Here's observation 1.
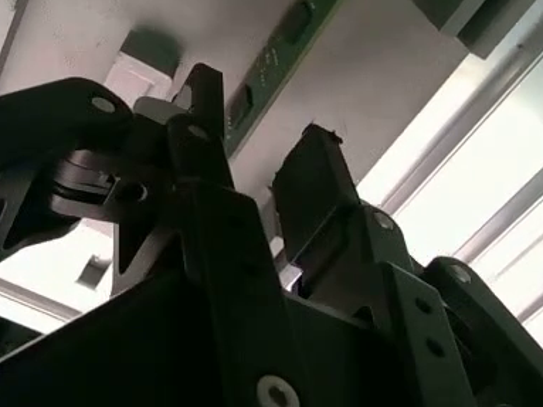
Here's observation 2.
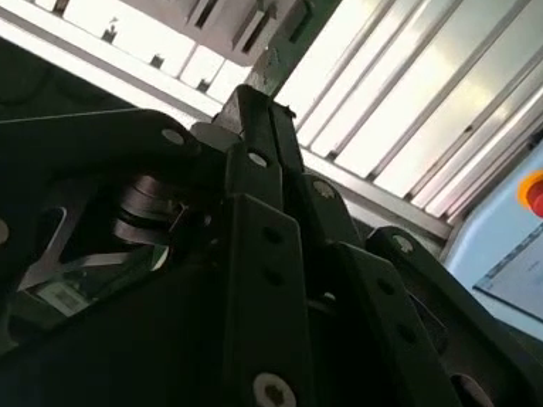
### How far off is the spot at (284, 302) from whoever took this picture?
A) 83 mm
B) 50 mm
A

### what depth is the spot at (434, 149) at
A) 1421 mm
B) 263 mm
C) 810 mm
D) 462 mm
D

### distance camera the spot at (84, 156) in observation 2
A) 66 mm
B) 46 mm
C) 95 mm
C

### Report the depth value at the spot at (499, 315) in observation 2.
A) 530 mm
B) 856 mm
A

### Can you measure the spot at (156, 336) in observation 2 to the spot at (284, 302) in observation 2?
19 mm

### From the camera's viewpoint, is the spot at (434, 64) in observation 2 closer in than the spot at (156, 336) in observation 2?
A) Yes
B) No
B

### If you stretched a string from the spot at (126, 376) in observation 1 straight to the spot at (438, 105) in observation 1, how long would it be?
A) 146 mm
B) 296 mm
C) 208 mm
A

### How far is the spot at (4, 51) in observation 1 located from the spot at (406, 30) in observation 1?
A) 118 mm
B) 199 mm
A

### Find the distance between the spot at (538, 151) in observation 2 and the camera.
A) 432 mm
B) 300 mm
A

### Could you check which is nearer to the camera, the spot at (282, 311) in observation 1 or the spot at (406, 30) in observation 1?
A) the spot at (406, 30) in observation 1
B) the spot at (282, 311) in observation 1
B

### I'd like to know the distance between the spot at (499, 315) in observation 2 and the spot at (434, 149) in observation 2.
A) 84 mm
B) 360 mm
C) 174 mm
C

